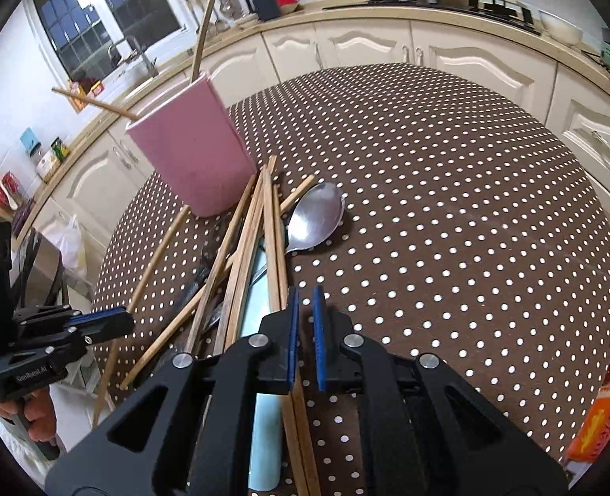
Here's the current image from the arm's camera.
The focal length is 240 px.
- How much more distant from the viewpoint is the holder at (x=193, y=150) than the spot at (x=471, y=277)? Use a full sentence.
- The range offset of the holder at (x=193, y=150) beyond the spot at (x=471, y=277) is 33 mm.
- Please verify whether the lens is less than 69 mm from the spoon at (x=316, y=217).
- no
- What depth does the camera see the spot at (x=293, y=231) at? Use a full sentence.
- From the viewpoint of this photo, the spot at (x=293, y=231) is 160 mm away.
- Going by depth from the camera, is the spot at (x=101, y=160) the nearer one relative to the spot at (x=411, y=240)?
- no
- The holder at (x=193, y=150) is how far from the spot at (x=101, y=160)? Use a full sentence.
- The holder at (x=193, y=150) lies at a distance from the spot at (x=101, y=160) of about 1030 mm.
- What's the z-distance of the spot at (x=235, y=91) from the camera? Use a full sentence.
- Looking through the camera, the spot at (x=235, y=91) is about 957 mm away.
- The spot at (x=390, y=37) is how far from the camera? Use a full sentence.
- The spot at (x=390, y=37) sits 467 mm from the camera.
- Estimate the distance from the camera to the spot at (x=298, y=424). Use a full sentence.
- The camera's distance to the spot at (x=298, y=424) comes out to 103 mm.
